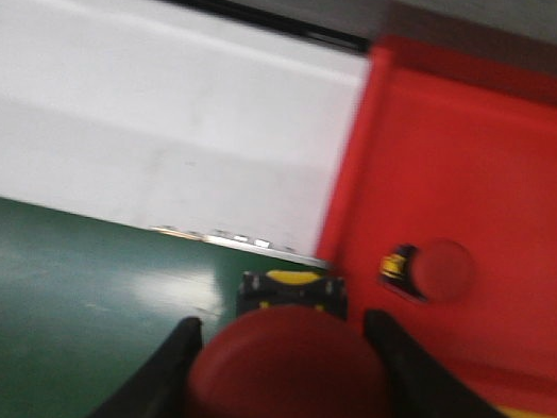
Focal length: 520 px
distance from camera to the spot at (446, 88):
41 cm
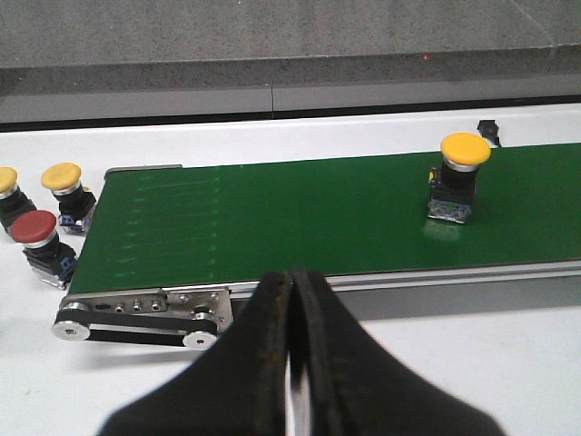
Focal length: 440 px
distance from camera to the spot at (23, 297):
43 cm
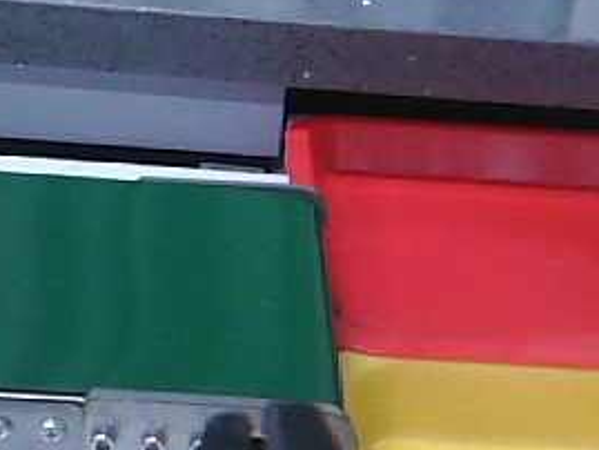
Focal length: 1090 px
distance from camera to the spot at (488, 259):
56 cm
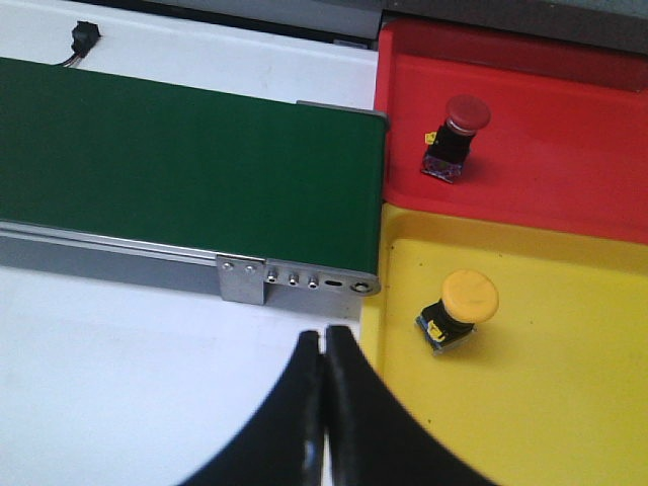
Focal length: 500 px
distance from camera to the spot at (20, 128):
37 cm
